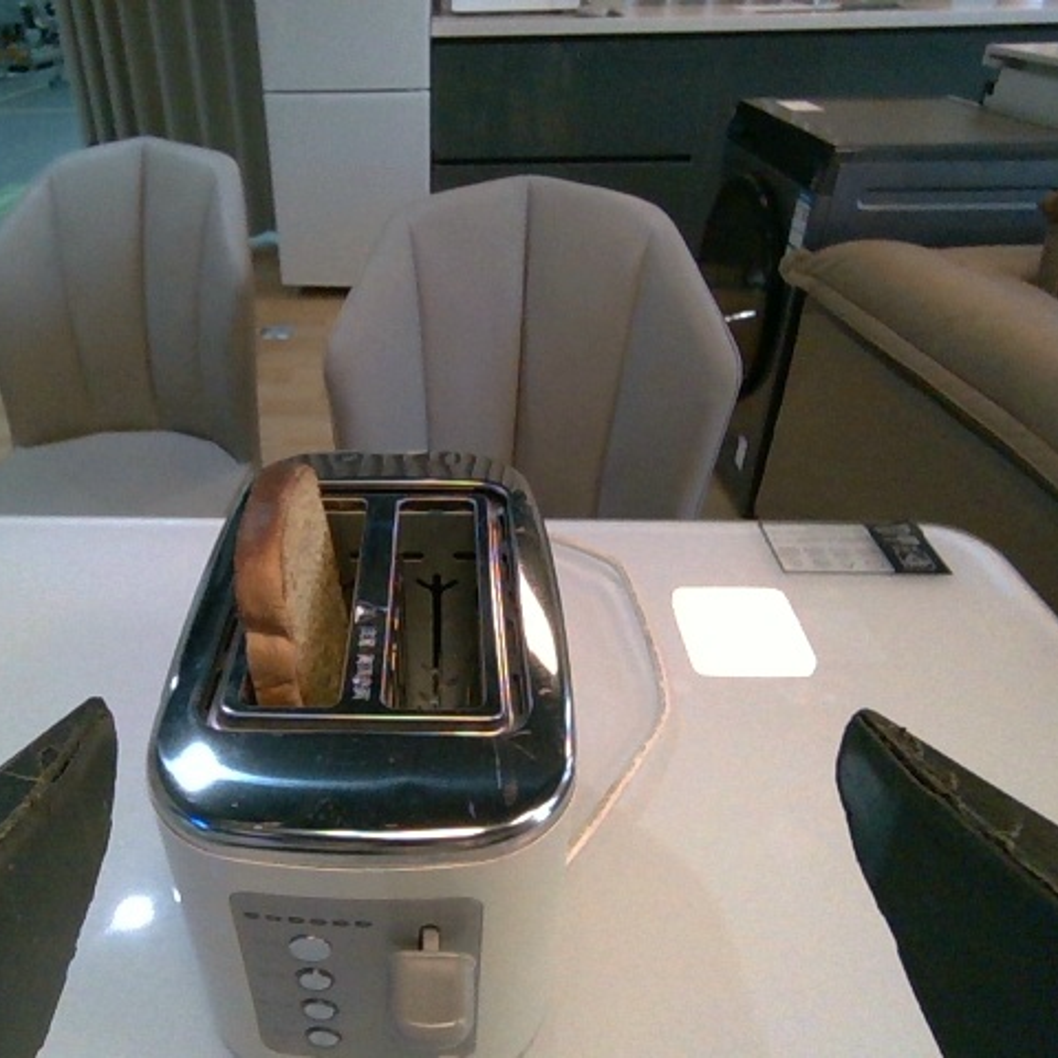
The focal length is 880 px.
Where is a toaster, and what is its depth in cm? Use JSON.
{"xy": [366, 843], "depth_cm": 27.1}
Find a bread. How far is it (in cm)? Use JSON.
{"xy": [283, 563], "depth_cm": 32.9}
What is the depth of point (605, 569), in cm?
70.3
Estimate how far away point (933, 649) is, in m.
0.626
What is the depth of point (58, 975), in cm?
8.7
